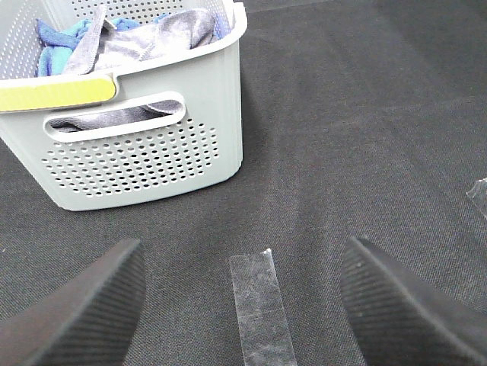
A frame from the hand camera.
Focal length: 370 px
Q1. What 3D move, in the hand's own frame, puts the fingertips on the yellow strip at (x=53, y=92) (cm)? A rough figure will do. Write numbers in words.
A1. fourteen centimetres left, two centimetres up, nineteen centimetres forward

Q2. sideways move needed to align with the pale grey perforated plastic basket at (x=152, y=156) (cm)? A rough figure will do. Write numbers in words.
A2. nine centimetres left

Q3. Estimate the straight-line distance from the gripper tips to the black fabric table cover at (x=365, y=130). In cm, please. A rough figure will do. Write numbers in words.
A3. forty-two centimetres

